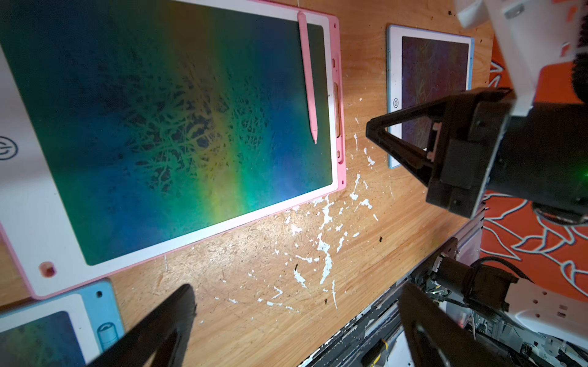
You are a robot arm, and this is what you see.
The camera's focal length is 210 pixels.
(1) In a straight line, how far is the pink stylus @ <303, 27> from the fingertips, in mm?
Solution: The fingertips are 226 mm from the pink stylus @ <303, 27>.
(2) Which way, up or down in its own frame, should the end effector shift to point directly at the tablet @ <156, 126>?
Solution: For pointing at the tablet @ <156, 126>, the required vertical shift in the gripper's own frame is up.
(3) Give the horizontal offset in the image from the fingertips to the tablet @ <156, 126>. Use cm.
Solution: Estimate: 10.6 cm left.
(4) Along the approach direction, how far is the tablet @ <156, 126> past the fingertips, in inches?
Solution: The tablet @ <156, 126> is 3.7 in ahead.
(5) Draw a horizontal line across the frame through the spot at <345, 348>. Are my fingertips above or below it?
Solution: The fingertips appear above the spot at <345, 348> in the frame.
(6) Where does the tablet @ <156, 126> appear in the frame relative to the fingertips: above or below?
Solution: The tablet @ <156, 126> appears above the fingertips in the frame.
